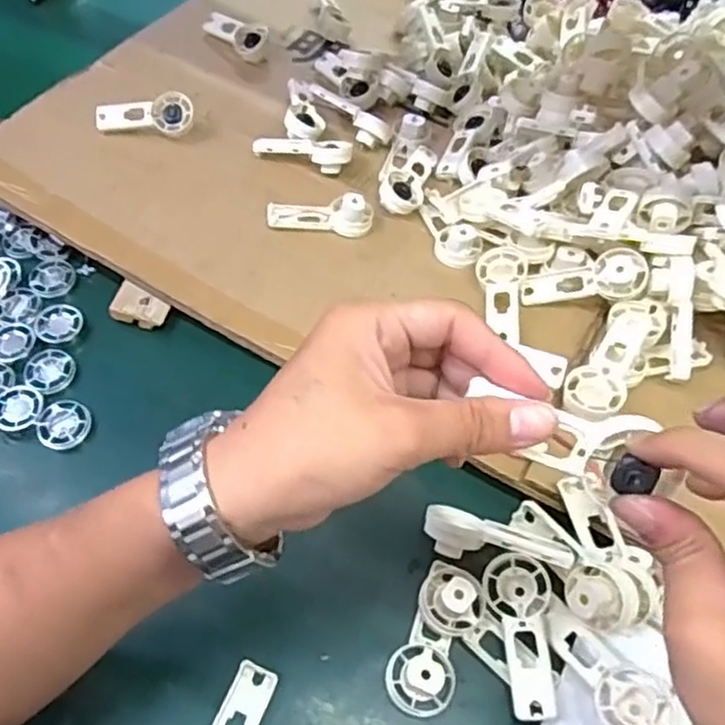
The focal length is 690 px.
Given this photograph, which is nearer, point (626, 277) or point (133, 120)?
point (626, 277)

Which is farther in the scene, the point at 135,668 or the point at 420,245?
the point at 420,245

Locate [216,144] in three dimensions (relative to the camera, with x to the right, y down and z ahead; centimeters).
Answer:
(-14.5, -21.5, 67.3)

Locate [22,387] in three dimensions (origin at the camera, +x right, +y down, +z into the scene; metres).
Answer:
(-0.268, 0.020, 0.520)

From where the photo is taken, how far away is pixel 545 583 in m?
0.445

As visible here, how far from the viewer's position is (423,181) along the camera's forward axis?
0.654 m

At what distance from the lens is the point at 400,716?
0.418 m

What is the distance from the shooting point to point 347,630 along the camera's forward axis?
443mm

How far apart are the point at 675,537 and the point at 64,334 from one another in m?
0.466

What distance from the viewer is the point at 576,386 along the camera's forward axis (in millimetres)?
514

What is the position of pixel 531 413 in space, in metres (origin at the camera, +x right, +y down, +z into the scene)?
(0.065, 0.020, 0.279)

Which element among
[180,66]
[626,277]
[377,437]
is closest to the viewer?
[377,437]

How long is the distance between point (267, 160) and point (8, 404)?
33.0cm

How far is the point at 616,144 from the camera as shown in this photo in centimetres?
62.7

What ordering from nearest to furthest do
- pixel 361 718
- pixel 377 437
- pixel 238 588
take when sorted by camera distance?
pixel 377 437
pixel 361 718
pixel 238 588

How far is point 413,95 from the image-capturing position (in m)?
0.728

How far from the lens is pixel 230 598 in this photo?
0.455 m

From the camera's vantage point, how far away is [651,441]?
28.2 centimetres

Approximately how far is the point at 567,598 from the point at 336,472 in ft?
0.805

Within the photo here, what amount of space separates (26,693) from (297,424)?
22.2cm

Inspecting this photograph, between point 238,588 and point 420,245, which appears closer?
point 238,588

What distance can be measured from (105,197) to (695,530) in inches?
20.76

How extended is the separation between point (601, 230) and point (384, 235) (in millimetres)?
180
